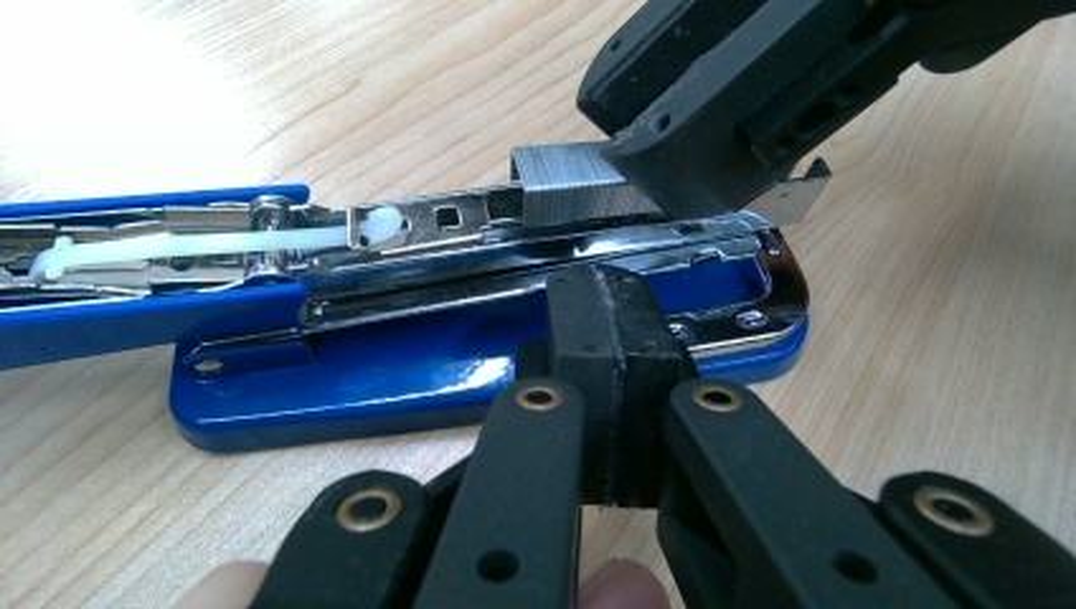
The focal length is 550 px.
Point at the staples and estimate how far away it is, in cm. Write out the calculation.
Location: (567, 181)
Endpoints: (577, 143), (587, 218)
Apparent span = √((587 - 577)² + (218 - 143)²) = 76 px
Physical span ≈ 1.5 cm
Distance = focal length · physical span / apparent span = 550 · 1.5 / 76 = 10.9 cm
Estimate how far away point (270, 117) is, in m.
0.16
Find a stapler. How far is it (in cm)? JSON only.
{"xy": [419, 369], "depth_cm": 10.7}
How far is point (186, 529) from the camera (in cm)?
9.8
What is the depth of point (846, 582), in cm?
4.1
